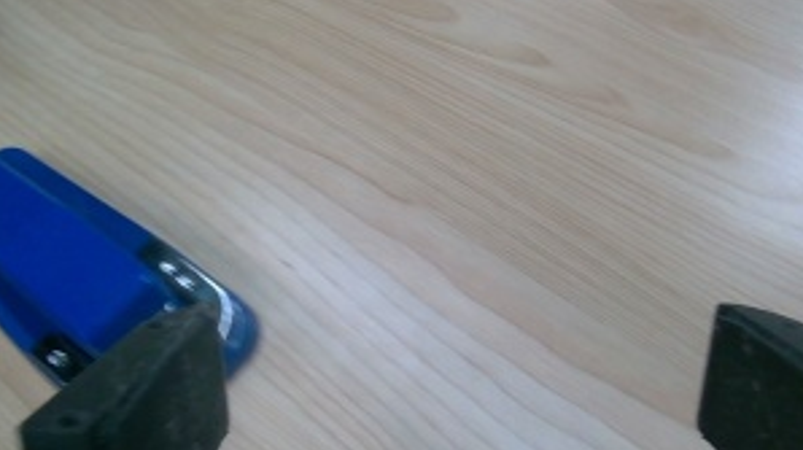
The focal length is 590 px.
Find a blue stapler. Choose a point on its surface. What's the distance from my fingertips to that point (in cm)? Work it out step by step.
Where the fingertips would meet: pixel (462, 349), depth ~ 11.2 cm
Blue stapler: pixel (71, 273), depth ~ 17.5 cm
Ahead = object depth - fingertip depth = 17.5 - 11.2 = 6.3 cm
Right of the fingertips ~ -11.2 cm
Down from the fingertips ~ -1.8 cm
Total distance = sqrt(ahead**2 + right**2 + down**2) = sqrt(6.3**2 + (-11.2)**2 + (-1.8)**2) = 13.0 cm
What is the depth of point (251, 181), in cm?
22.8
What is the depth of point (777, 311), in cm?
19.9
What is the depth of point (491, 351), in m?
0.195
